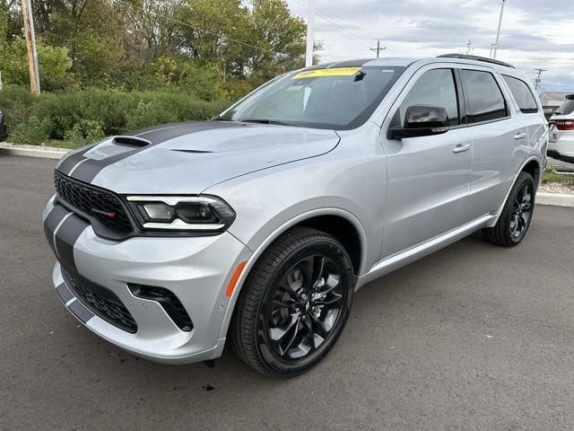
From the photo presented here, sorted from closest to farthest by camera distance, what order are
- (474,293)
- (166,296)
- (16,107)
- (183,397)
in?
(166,296)
(183,397)
(474,293)
(16,107)

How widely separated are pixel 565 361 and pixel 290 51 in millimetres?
51723

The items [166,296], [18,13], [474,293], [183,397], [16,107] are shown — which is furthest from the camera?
[18,13]

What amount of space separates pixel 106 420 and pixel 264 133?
171 centimetres

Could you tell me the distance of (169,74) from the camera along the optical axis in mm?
37750

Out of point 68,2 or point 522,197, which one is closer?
point 522,197

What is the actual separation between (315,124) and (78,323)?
204 cm

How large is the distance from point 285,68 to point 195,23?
1152 centimetres

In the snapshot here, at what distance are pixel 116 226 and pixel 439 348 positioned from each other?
204 centimetres

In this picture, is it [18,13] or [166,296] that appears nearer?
[166,296]

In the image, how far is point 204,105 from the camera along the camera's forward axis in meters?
13.1

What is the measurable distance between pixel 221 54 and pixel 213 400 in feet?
157

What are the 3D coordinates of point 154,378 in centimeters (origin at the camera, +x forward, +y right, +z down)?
(253, -73, 90)

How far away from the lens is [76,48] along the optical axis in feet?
103

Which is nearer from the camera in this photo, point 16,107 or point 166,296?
point 166,296

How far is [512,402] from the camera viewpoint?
2363 mm

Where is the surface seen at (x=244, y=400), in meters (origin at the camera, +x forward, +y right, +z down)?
(2.38, -0.22, 0.96)

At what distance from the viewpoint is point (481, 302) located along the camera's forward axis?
138 inches

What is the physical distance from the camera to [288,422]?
222 centimetres

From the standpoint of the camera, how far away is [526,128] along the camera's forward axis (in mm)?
4297

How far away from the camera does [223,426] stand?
2191mm

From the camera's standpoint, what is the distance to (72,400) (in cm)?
233

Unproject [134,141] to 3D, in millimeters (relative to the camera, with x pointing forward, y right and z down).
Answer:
(2605, -865, -421)
